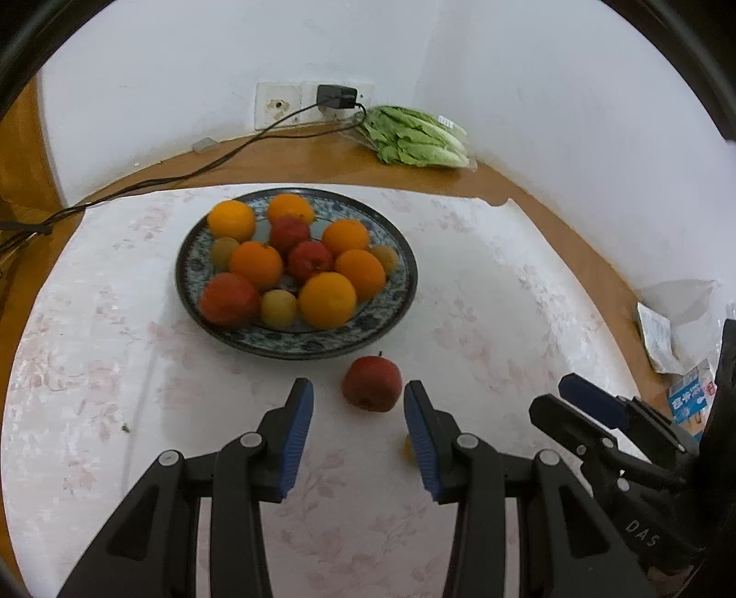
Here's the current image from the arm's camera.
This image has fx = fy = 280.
Estimate depth: the plate at 391,318. I need it in mm. A rough figure will do.
Answer: Depth: 175 millimetres.
Estimate depth: the point at 500,516. I need it in mm. A rough figure will do.
Answer: Depth: 46 millimetres.
Estimate depth: the apple at 371,383. I need it in mm. A rough figure will do.
Answer: Depth: 138 millimetres.
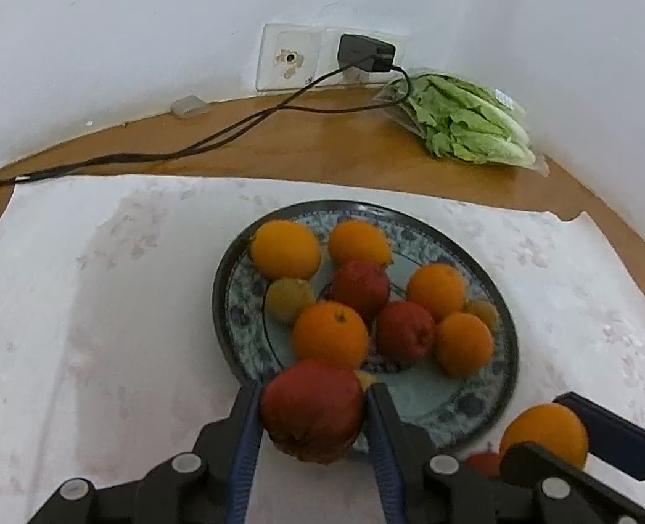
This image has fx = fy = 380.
Estimate depth: the blue patterned plate at 502,386. I need it in mm. A rough figure will do.
Answer: Depth: 179 millimetres.
Estimate depth: the red apple at 311,409. I need it in mm. A rough figure will do.
Answer: Depth: 99 millimetres.
Estimate depth: the point at 631,303. I need it in mm. A rough figure will do.
Answer: Depth: 289 millimetres.
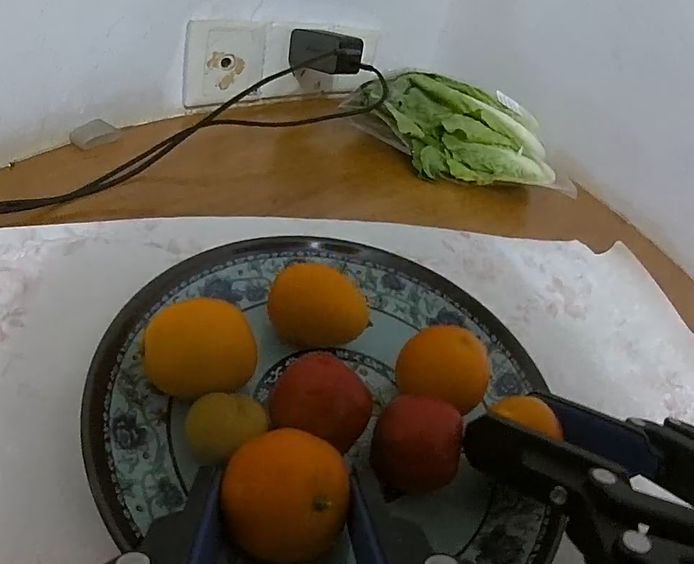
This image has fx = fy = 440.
Estimate depth: the point at 374,59. I need it in mm. A rough figure will do.
Answer: Depth: 530 millimetres.
Estimate depth: the patterned plate at 508,525. I need it in mm. A rough figure will do.
Answer: Depth: 126 millimetres.
Estimate depth: the point at 308,35. I need it in mm. A rough figure will do.
Answer: Depth: 398 millimetres.
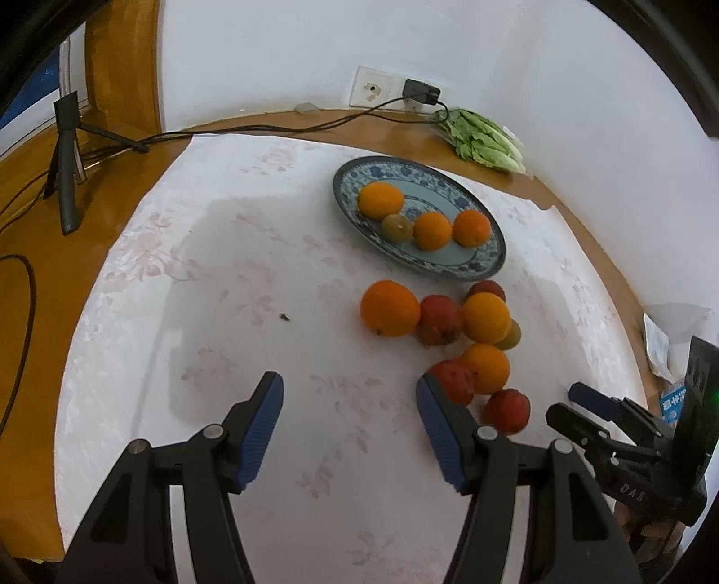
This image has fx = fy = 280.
Estimate depth: the blue-patterned plate at 490,265. I need it in mm. A rough figure will do.
Answer: Depth: 216 millimetres.
Estimate depth: the point at 441,138. I need it in mm. A rough figure will do.
Answer: Depth: 439 millimetres.
Estimate depth: the point at 427,275. I need it in mm. A rough figure will do.
Answer: Depth: 208 millimetres.
